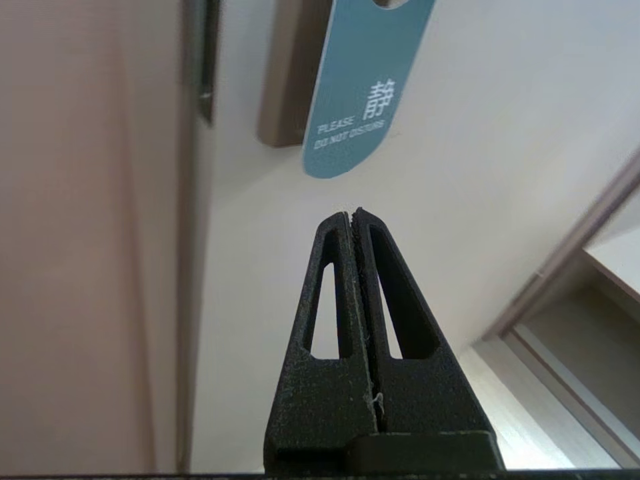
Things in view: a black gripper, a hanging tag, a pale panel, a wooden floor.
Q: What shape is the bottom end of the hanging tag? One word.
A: Rounded
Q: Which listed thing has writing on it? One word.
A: Tag
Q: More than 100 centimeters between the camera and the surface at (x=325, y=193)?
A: no
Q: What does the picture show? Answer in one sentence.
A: A black gripper points toward a pale door-like surface with a blue-green "Please do not disturb" tag hanging on it.
